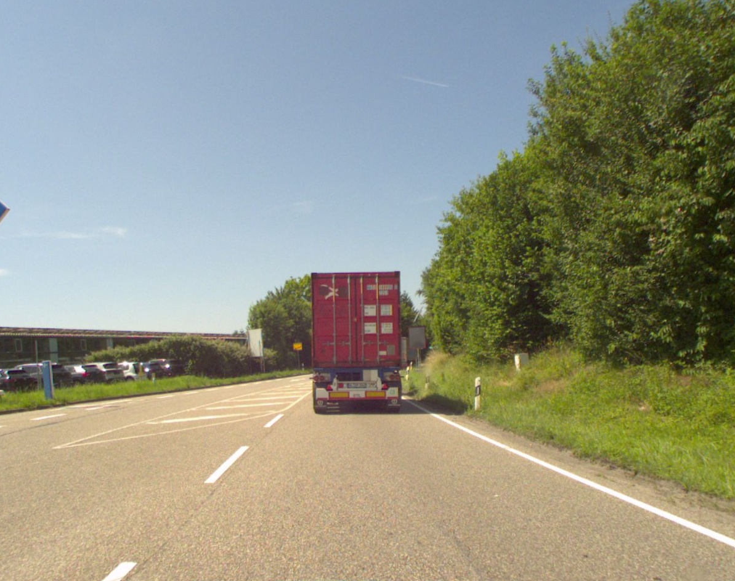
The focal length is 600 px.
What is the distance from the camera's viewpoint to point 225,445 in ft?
33.9

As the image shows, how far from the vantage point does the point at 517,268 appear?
72.6ft

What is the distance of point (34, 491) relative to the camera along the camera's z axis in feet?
21.4

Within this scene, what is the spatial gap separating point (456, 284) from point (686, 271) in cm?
1782

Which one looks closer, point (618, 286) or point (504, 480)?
point (504, 480)

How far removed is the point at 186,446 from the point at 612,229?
1107 cm

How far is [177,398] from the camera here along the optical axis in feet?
79.5

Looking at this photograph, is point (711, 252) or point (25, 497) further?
point (711, 252)

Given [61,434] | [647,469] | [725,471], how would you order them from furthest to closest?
[61,434]
[647,469]
[725,471]

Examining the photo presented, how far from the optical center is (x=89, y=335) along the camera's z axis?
5293 centimetres

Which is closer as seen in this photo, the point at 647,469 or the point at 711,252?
the point at 647,469

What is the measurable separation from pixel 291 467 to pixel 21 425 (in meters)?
10.2

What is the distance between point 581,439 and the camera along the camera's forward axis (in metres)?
9.69

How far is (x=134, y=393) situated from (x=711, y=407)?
73.0 ft

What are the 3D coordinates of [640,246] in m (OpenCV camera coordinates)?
(5.93, -0.90, 14.14)

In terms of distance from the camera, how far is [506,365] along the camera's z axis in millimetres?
24399

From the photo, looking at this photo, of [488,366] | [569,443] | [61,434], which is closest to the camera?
[569,443]

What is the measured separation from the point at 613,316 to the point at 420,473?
375 inches

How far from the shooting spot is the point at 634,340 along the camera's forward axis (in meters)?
14.9

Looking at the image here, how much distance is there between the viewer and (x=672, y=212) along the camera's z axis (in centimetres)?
1248

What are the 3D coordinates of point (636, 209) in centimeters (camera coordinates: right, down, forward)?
(566, -165, 1380)

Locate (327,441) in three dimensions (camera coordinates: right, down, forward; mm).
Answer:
(-785, 2774, 10830)

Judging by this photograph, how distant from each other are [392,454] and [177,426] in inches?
256
